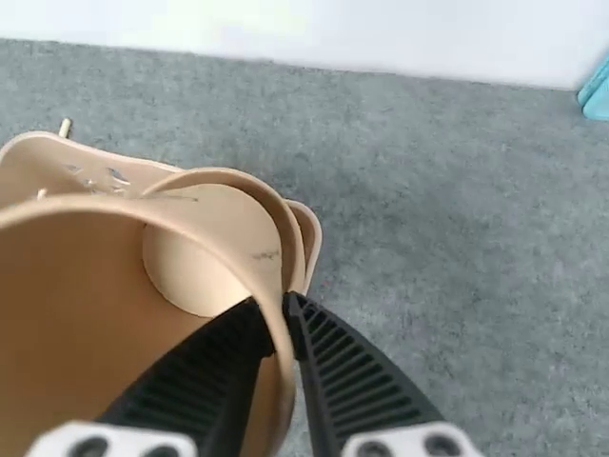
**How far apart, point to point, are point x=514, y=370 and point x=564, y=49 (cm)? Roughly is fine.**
28 cm

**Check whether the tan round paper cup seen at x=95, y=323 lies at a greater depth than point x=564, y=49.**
No

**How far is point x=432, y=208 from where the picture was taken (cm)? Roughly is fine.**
37 cm

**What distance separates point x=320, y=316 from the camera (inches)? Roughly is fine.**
5 in

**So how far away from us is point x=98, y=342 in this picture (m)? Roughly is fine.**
0.15 m

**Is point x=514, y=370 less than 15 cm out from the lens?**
No

